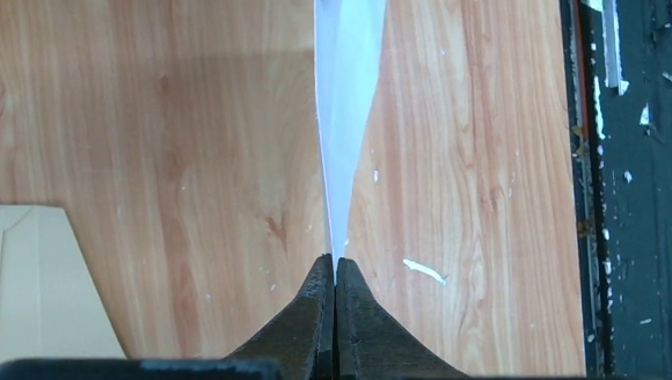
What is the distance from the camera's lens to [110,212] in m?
0.30

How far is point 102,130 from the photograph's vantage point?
0.30 m

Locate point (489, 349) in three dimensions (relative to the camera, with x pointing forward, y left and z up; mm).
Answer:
(335, -105, -109)

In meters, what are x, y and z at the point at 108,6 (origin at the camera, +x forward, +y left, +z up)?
(0.300, 0.135, 0.108)

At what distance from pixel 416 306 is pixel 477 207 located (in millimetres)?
77

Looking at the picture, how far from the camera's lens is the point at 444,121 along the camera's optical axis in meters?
0.33

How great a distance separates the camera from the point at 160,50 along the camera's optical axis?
30.4cm

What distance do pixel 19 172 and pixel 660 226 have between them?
0.42 metres

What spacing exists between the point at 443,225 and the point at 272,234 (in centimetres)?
11.1

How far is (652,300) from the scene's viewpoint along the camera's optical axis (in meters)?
0.35

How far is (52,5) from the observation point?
11.64 inches

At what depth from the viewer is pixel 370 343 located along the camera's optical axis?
83 mm

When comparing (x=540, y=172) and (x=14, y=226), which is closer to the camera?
(x=14, y=226)

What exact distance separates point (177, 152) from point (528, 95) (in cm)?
23.1

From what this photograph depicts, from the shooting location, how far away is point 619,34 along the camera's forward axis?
1.134ft

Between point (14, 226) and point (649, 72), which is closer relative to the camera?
point (14, 226)

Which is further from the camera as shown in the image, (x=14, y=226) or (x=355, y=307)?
(x=14, y=226)

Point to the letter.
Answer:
(349, 102)
